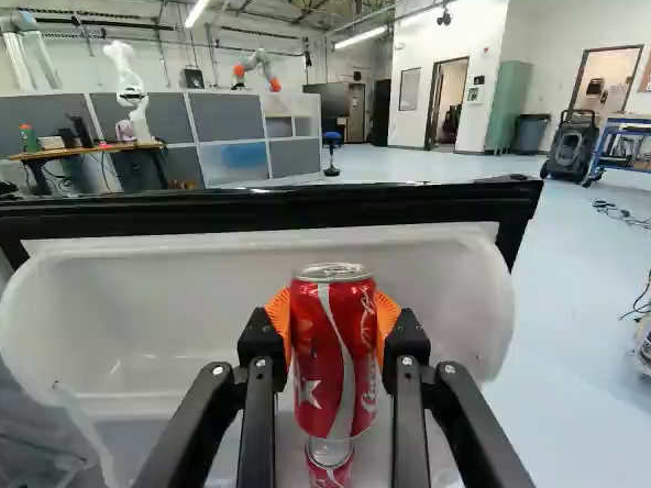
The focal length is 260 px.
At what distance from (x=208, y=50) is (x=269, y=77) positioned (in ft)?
14.046

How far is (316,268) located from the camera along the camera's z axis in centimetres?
18.1

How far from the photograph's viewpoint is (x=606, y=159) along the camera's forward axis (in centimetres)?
312.7

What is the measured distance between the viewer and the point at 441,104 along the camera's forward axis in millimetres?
6702

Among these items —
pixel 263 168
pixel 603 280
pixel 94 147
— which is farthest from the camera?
pixel 263 168

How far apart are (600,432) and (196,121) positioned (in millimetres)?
3827

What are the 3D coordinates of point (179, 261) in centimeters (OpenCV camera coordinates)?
(-12.3, 1.5, 22.9)

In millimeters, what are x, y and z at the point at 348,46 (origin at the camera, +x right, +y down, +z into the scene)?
(610, -5201, 7044)

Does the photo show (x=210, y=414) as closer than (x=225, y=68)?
Yes

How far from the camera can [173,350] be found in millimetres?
270

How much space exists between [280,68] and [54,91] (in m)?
5.848

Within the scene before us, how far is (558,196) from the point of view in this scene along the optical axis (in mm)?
2990

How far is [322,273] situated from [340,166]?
17.189ft

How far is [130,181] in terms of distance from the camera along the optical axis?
2816 millimetres

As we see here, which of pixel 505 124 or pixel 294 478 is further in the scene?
pixel 505 124

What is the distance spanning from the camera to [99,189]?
9.101 ft

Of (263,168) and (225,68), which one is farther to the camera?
(225,68)

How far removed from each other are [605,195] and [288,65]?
7228 mm

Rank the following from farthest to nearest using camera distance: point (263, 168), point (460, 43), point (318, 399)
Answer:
point (460, 43) → point (263, 168) → point (318, 399)

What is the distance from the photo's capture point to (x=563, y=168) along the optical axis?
346.0 centimetres

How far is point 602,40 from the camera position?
175.31 inches

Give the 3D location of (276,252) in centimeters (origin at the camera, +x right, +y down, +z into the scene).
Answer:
(-4.1, 0.8, 22.5)

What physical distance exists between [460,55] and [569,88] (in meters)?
2.310
